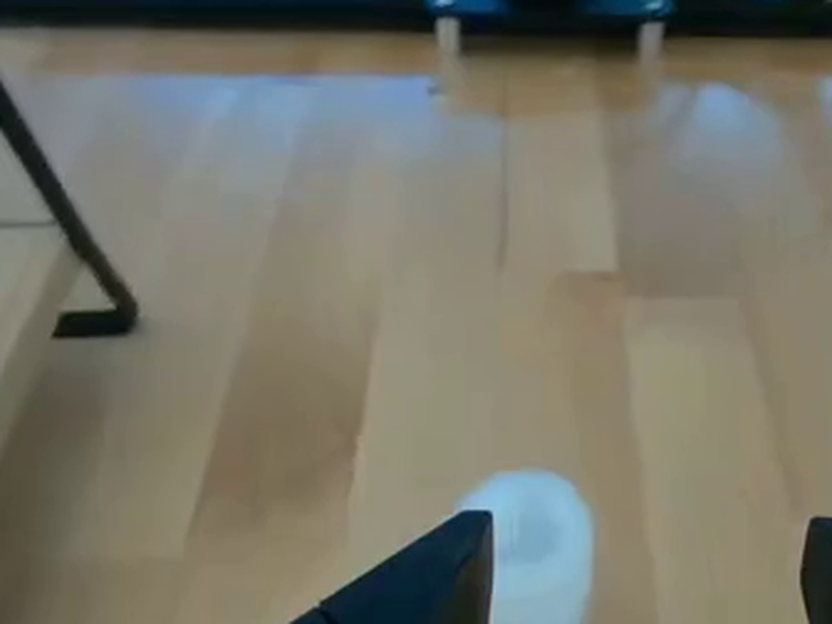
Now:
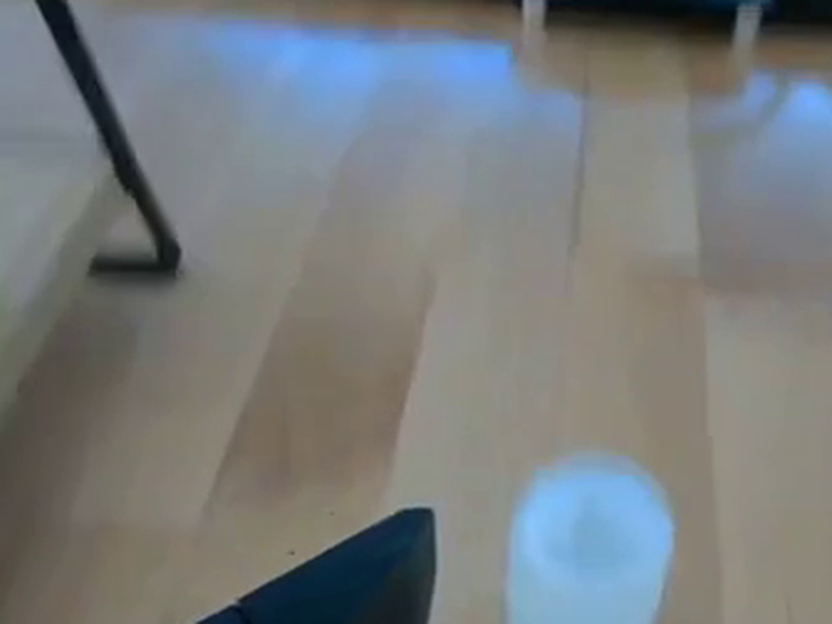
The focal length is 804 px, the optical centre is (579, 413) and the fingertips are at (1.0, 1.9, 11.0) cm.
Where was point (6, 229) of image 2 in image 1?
out of view
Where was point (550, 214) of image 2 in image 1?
[479, 237]
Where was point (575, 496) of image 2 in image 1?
[510, 507]
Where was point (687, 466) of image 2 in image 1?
[616, 466]
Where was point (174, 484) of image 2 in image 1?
[155, 522]
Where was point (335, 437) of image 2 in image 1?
[298, 466]
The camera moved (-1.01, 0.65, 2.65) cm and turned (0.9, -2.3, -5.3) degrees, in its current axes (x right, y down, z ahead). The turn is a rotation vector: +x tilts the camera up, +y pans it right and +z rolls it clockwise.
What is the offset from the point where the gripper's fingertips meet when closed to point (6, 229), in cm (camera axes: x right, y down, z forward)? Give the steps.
Match in image 1: out of view, so can't triangulate
Estimated depth ≈ 21.0 cm
Right of the camera ≈ -15.2 cm
Down from the camera ≈ -4.9 cm
Offset = (right, down, depth) - fingertips = (-15.2, -4.9, 21.0) - (1.0, 1.9, 11.0) = (-16.2, -6.8, 10.0) cm
Between the fingers? no
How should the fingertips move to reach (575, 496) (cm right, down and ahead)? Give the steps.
Match in image 1: (510, 507)
Lens distortion: small
With the camera's turn undone = (510, 507) rotated by (-0.9, 2.3, 5.3) degrees = (533, 514)
Parallax in x = 533 - 575 = -42 px
Pixels from centre = 533 - 579 = -46 px
Depth = (focal length · move right - pixels from centre · move ahead) / parallax = (804 · (-1.01) - (-46) · 2.65) / (-42) = (-812.04 - (-121.9)) / (-42) = -690.14 / (-42) = 16.4 cm
Right of the camera = (x - centre x) · depth / focal length = (575 - 579) · 16.4 / 804 = -0.1 cm
Down from the camera = (y - centre y) · depth / focal length = (496 - 413) · 16.4 / 804 = 1.7 cm
Offset = (right, down, depth) - fingertips = (-0.1, 1.7, 16.4) - (1.0, 1.9, 11.0) = (-1.1, -0.2, 5.4) cm
Between the fingers? no
